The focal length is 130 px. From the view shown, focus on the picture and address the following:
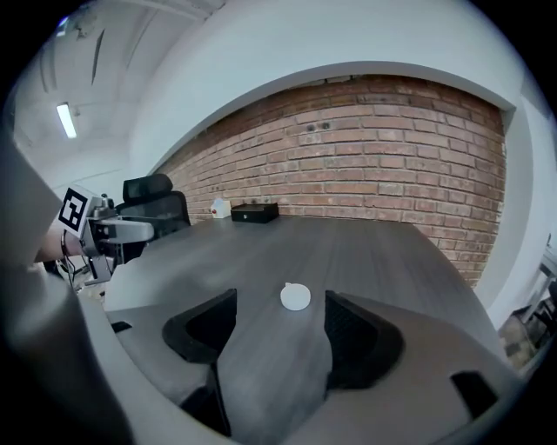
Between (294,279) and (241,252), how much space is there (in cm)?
20.4

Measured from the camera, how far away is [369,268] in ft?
0.85

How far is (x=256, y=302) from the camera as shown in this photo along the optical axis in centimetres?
21.8

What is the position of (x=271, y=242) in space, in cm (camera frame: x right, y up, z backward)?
(-2.7, -6.3, -45.2)

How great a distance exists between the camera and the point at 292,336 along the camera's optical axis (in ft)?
0.50

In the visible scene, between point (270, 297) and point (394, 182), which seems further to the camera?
point (394, 182)

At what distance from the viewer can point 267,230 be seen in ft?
1.82

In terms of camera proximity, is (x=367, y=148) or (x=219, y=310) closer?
(x=219, y=310)

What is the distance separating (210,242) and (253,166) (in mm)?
510

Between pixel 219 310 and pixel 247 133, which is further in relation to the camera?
pixel 247 133

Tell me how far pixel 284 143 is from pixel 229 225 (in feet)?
1.72

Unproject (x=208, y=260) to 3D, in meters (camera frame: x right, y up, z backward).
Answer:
(-0.215, -0.111, -0.366)

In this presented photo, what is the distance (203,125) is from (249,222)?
773mm

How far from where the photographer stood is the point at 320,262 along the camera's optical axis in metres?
0.31

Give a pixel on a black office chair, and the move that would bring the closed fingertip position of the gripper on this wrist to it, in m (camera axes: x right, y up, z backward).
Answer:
(157, 204), offset (-0.809, 0.183, -0.584)

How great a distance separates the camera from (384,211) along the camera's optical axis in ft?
1.68

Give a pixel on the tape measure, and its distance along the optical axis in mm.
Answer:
[296,297], 209 mm

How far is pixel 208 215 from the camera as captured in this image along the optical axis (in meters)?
1.10

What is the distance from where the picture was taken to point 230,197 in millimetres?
911
